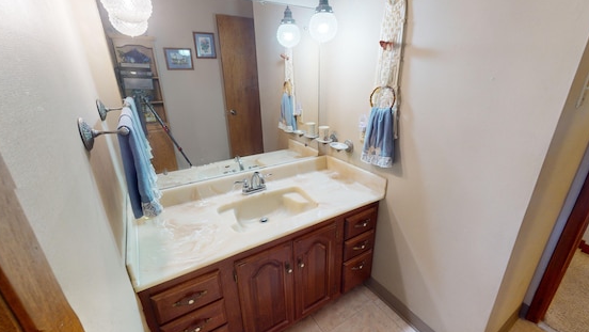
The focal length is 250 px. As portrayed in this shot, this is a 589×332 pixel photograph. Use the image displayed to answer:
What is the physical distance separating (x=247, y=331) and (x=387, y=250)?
0.96m

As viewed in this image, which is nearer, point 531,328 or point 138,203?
point 138,203

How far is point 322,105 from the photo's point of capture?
73.5 inches

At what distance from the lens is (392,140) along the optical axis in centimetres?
138

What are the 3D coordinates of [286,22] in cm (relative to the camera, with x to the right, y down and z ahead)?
(-4, -91, 160)

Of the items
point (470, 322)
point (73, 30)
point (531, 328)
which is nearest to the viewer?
point (73, 30)

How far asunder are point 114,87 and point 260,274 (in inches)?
46.3

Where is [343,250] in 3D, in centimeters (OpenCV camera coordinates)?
(31, 53, 155)

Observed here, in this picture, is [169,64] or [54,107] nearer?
[54,107]

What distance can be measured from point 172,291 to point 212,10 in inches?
55.2

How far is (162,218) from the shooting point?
4.51 ft

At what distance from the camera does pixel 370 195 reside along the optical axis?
1.56 m

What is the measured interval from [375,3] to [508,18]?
0.68m

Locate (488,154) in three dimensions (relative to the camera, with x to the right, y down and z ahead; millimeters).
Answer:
(830, -51, 1011)

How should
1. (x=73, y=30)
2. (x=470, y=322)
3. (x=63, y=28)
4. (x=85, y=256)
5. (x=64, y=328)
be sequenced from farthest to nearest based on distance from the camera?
(x=470, y=322) > (x=73, y=30) > (x=63, y=28) > (x=85, y=256) > (x=64, y=328)

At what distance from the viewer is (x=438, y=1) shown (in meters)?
1.08

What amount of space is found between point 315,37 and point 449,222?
4.27 ft

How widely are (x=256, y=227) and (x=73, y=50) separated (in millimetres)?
988

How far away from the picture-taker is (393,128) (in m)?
1.37

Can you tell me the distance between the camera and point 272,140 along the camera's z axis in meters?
1.83

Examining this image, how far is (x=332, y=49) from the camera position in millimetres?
1708

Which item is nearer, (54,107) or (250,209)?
(54,107)

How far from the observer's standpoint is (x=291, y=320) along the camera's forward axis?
146cm
